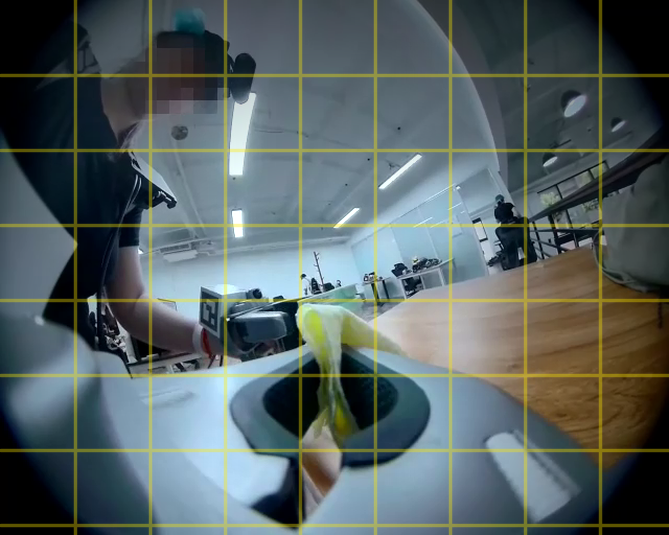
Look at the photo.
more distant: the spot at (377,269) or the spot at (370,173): the spot at (377,269)
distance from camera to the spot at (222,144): 2.0 m
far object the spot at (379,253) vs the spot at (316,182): the spot at (379,253)
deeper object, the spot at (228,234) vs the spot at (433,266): the spot at (228,234)
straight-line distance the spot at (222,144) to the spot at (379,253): 5.2 m
